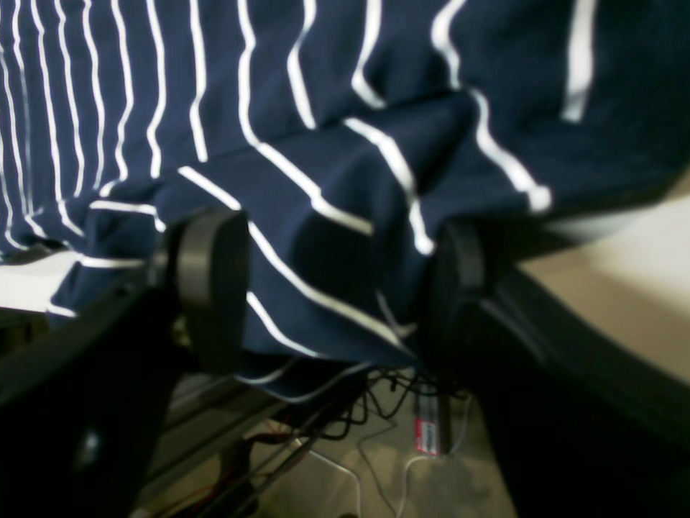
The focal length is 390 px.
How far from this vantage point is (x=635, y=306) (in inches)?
3.59

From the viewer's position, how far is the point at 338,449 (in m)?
0.99

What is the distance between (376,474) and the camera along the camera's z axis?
941 millimetres

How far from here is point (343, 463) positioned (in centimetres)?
98.9

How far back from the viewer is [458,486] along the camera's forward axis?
2.743ft

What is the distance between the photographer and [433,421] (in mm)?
818

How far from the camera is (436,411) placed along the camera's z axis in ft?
2.66
